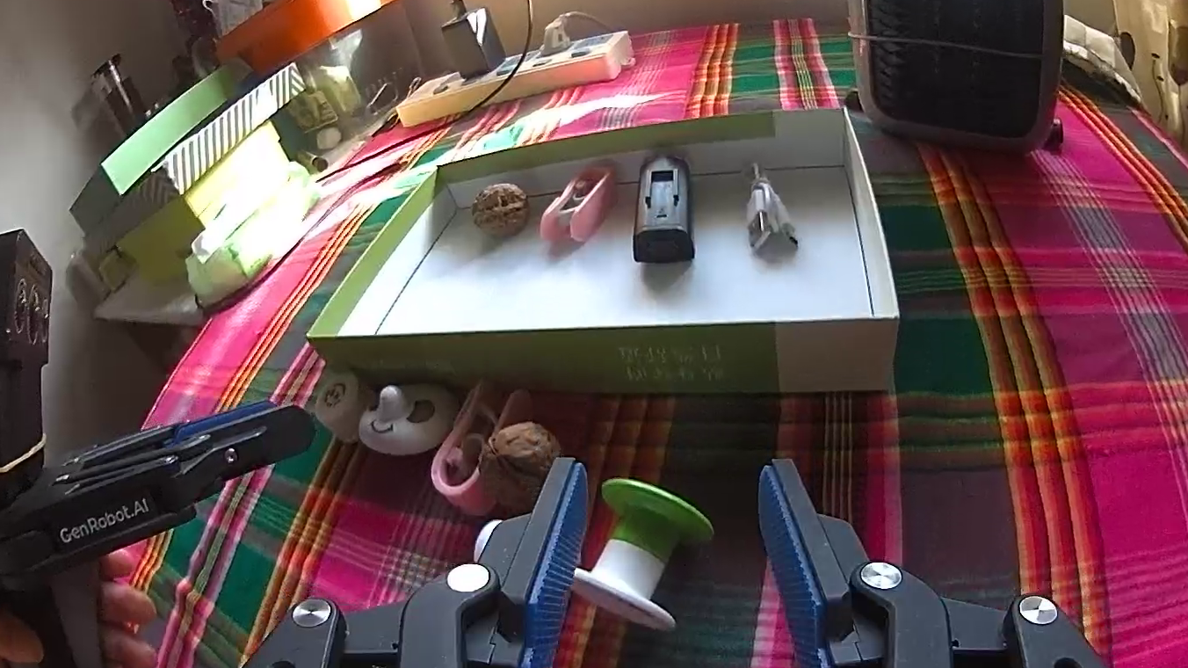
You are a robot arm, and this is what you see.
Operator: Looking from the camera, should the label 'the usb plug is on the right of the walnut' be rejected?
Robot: no
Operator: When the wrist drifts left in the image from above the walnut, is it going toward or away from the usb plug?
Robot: away from
